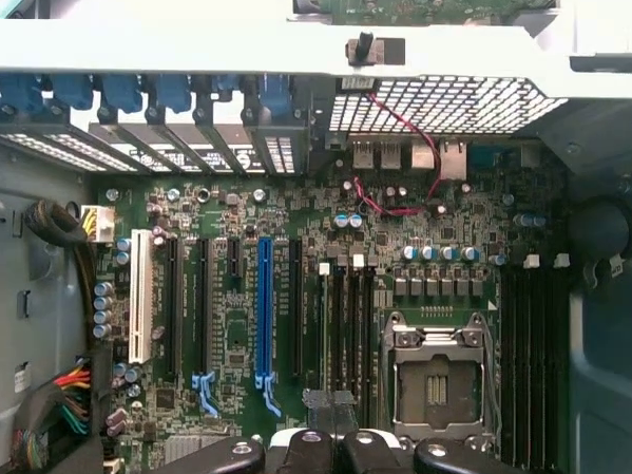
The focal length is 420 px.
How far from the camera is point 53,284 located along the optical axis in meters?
0.244

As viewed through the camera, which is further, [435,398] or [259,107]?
[435,398]

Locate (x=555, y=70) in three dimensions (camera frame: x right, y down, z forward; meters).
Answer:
(0.087, -0.061, 0.152)

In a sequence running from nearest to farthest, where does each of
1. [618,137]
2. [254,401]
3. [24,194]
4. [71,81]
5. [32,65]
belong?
[32,65] → [71,81] → [618,137] → [24,194] → [254,401]

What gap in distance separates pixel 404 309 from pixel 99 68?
22.4 centimetres

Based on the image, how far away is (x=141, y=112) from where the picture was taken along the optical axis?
17.6cm

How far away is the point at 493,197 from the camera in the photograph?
0.289 meters

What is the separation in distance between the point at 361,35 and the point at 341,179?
0.514 ft

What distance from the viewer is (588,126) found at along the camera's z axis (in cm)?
20.6

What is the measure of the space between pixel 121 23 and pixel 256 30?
44mm

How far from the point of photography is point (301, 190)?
28.5cm

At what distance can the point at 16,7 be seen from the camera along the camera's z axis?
0.279 m

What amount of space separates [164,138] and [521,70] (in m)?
0.153

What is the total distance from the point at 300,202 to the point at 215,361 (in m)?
0.122

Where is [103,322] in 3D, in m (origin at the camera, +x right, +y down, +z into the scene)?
(-0.140, 0.056, 0.270)

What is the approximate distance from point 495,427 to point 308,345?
137 millimetres

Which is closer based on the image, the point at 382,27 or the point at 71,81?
the point at 382,27

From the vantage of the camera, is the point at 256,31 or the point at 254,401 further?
the point at 254,401

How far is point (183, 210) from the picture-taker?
282 mm

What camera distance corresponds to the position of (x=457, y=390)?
0.913 ft

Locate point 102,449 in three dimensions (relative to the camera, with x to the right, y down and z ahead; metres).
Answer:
(-0.132, 0.132, 0.251)

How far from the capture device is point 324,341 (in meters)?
0.248

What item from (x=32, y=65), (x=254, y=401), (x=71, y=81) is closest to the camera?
(x=32, y=65)
